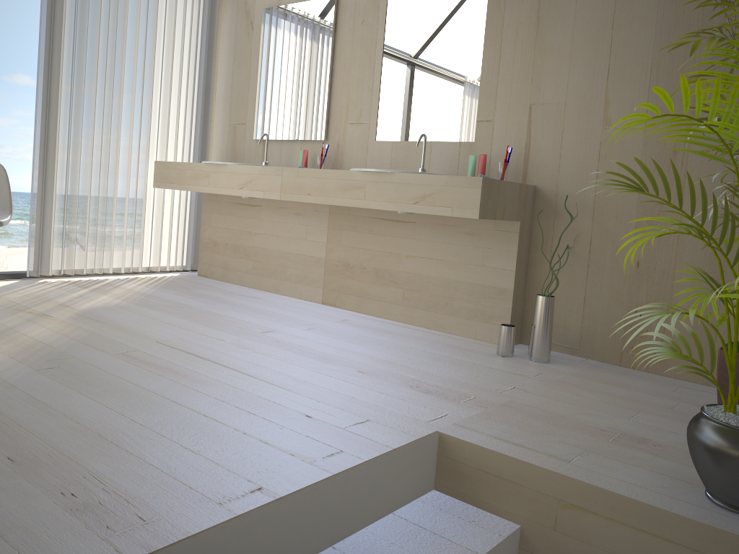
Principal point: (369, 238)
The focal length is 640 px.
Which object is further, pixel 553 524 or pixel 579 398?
pixel 579 398

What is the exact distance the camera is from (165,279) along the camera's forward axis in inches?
167

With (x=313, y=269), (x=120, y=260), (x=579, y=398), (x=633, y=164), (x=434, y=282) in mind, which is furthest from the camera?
(x=120, y=260)

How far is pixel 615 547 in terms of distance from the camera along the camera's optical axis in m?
1.51

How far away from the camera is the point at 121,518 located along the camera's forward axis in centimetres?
121

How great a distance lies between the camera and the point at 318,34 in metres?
3.95

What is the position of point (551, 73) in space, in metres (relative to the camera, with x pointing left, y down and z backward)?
(-0.86, -0.79, -3.04)

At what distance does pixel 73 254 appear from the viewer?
387 centimetres

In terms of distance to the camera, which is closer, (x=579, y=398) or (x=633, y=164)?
(x=579, y=398)

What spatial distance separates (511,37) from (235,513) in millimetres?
2629

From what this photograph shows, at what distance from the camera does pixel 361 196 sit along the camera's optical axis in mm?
3069

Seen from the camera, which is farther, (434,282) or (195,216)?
(195,216)

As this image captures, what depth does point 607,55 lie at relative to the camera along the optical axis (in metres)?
2.87

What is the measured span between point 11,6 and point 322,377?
1313 cm

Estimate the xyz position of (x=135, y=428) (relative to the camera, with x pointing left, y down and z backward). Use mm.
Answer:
(609, 493, -1661)

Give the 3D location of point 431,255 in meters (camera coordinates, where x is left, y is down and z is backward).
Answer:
(-0.32, 0.09, -3.29)

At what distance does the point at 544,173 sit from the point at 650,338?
2.90 ft

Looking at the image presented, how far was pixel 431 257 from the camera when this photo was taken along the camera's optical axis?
3.29 metres

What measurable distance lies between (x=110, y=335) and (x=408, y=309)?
148 cm

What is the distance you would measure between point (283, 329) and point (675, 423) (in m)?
1.68

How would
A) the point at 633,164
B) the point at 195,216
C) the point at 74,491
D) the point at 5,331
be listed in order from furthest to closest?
1. the point at 195,216
2. the point at 633,164
3. the point at 5,331
4. the point at 74,491

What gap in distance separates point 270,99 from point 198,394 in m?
2.65

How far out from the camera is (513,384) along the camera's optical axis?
2380 millimetres
